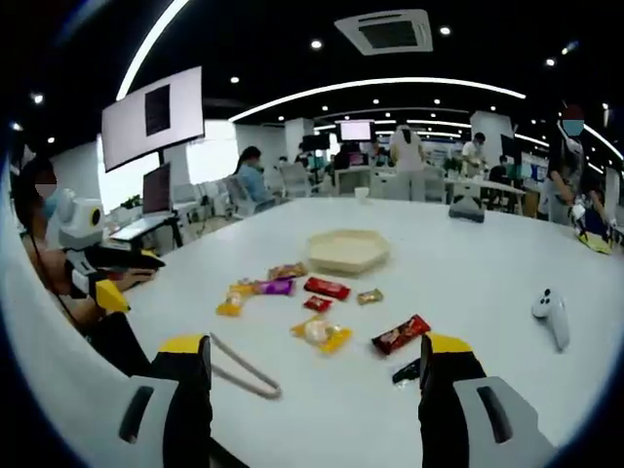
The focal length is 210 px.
* **depth of the point at (x=387, y=215) (cm):** 80.3
* **depth of the point at (x=368, y=114) (cm):** 520.7
* **depth of the point at (x=462, y=243) (cm):** 49.6
* **depth of the point at (x=248, y=198) (cm):** 206.4
